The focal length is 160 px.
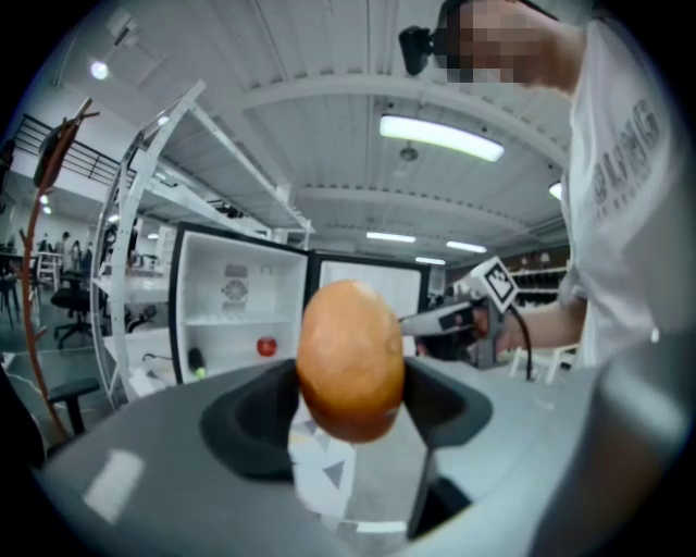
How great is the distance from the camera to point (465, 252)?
16.246ft

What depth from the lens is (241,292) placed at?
22.79 inches

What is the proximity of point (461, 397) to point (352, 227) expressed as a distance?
15.515 ft

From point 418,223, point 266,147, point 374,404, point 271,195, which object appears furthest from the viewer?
point 418,223

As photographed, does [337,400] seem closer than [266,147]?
Yes

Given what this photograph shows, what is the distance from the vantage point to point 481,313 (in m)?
0.192

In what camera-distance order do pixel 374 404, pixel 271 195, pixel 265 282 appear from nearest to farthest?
pixel 374 404 → pixel 265 282 → pixel 271 195

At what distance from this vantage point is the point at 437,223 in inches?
141.43

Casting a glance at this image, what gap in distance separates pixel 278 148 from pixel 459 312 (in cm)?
267.8

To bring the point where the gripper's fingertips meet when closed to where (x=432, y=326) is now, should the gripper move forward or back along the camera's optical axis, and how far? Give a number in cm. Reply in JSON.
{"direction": "forward", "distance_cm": 8.8}

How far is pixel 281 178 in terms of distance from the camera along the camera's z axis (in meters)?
2.144

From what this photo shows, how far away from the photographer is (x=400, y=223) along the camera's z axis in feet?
12.999

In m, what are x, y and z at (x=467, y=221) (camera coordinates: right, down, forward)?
(2.697, -1.306, 3.167)

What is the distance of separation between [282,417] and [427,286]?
0.561 meters

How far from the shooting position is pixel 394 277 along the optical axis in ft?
1.764

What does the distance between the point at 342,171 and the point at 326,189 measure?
0.546m

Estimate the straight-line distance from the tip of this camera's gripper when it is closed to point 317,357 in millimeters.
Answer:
48

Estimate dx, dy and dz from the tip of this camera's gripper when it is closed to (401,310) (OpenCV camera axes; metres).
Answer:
(0.170, 0.056, 0.424)

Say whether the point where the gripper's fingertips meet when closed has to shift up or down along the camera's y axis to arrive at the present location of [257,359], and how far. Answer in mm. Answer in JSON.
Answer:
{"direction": "down", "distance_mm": 254}

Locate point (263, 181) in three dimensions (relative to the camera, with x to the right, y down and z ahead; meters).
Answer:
(-0.653, -0.744, 1.061)

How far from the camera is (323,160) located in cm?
206.6

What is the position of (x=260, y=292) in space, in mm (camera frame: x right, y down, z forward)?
(-372, 58, 636)

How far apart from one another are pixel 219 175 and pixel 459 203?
3584 millimetres

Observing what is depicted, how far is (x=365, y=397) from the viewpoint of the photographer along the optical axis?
63 mm

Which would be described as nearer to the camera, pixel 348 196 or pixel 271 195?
pixel 271 195

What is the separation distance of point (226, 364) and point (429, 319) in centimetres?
62.6

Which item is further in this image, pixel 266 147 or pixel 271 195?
pixel 266 147
